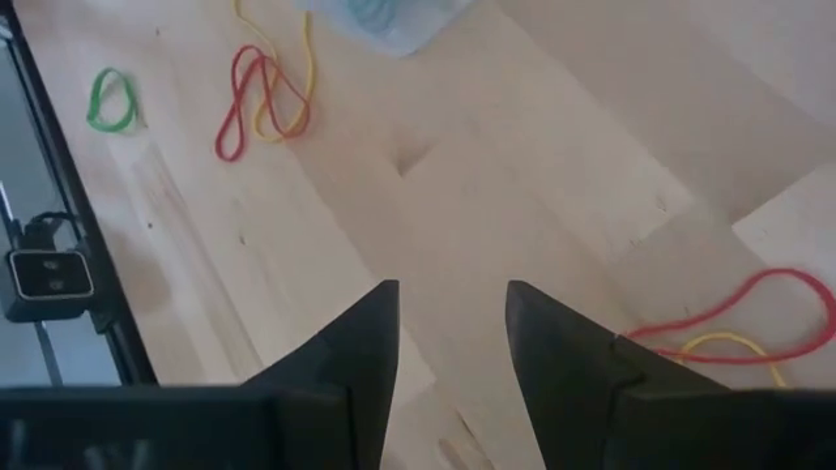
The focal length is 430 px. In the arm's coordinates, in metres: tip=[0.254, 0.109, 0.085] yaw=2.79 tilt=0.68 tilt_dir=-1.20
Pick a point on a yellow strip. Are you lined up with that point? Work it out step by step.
Yellow strip: pixel (724, 334)
Going straight down, the gripper lands at: (536, 299)
Error right in the picture ~ 0.069 m
Error up in the picture ~ -0.012 m
Picture right, in the arm's axes = (cos(yaw), sin(yaw)) = (cos(2.79), sin(2.79)) = (-0.939, 0.344)
Picture up, in the arm's axes = (-sin(yaw), cos(yaw)) = (-0.344, -0.939)
Move = error right * picture right + error up * picture up = 0.069 * (-0.939, 0.344) + (-0.012) * (-0.344, -0.939) = (-0.061, 0.035) m
Target = tip + move = (0.254, 0.109) + (-0.061, 0.035) = (0.193, 0.144) m
Length of the move = sqrt((-0.061)**2 + 0.035**2) = 0.070 m
Lined up (within 0.02 m)? 0.070 >= 0.02, so no
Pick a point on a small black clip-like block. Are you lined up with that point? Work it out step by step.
Small black clip-like block: pixel (47, 289)
Going straight down, the gripper lands at: (536, 299)
Error right in the picture ~ -0.324 m
Error up in the picture ~ 0.003 m
Picture right, in the arm's axes = (cos(yaw), sin(yaw)) = (cos(2.79), sin(2.79)) = (-0.939, 0.344)
Picture up, in the arm's axes = (-sin(yaw), cos(yaw)) = (-0.344, -0.939)
Move = error right * picture right + error up * picture up = -0.324 * (-0.939, 0.344) + 0.003 * (-0.344, -0.939) = (0.303, -0.114) m
Target = tip + move = (0.254, 0.109) + (0.303, -0.114) = (0.557, -0.005) m
Length of the move = sqrt(0.303**2 + (-0.114)**2) = 0.324 m
Lined up (within 0.02 m)? 0.324 >= 0.02, so no
